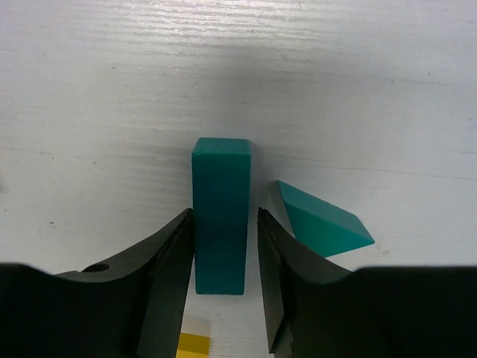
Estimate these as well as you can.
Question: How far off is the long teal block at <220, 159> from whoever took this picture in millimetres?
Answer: Approximately 120 mm

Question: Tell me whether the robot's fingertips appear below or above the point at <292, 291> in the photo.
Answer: Above

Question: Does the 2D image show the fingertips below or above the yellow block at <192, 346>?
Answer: Above

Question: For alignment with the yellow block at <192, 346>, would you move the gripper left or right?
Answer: Left

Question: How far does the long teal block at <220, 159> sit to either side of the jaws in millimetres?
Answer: Left by 1 mm

